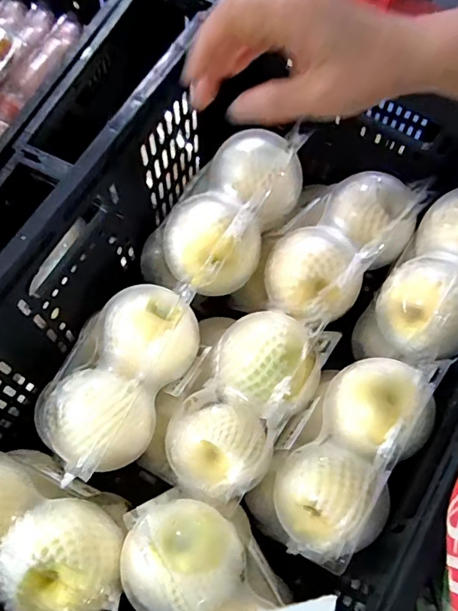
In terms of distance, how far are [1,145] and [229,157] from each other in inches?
15.33

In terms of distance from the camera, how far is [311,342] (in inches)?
17.13

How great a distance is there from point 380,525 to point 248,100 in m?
0.325

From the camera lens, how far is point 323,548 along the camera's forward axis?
34.1cm

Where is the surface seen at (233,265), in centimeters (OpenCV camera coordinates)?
(0.4, -2.7, 48.0)

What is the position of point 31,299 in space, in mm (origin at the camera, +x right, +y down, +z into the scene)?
(-178, 5, 435)

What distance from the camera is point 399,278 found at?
452 mm

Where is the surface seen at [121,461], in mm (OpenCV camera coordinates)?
(-95, 145, 395)

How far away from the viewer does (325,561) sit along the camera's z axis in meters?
0.338

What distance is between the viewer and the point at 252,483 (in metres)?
0.404

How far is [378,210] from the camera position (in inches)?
19.53

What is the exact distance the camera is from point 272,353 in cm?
41.6

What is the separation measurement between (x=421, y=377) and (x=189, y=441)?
209 millimetres

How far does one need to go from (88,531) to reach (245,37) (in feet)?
1.139

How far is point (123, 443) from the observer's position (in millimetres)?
394

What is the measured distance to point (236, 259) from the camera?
476mm
